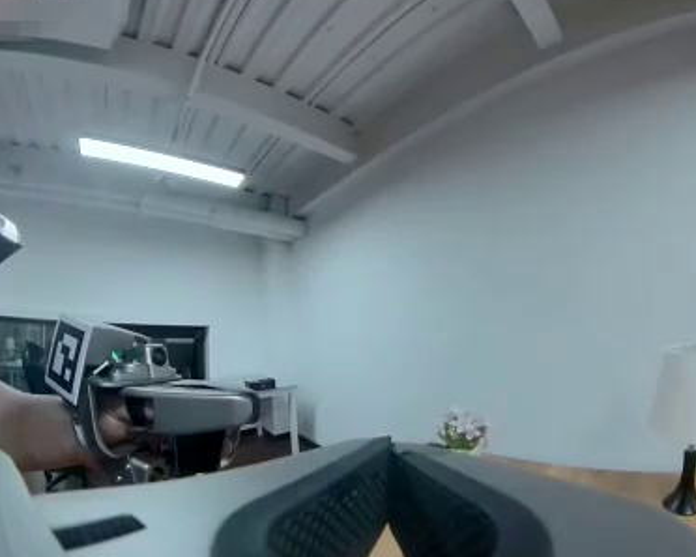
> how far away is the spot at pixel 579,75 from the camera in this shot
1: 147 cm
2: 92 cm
2
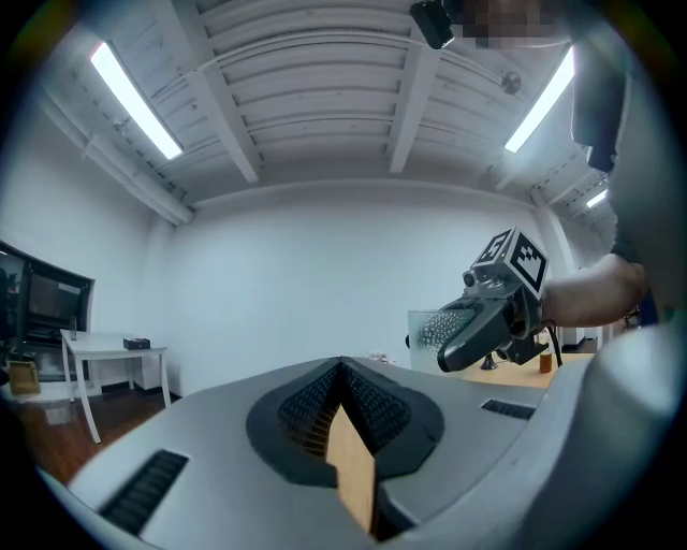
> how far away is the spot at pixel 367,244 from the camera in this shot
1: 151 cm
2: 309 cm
1
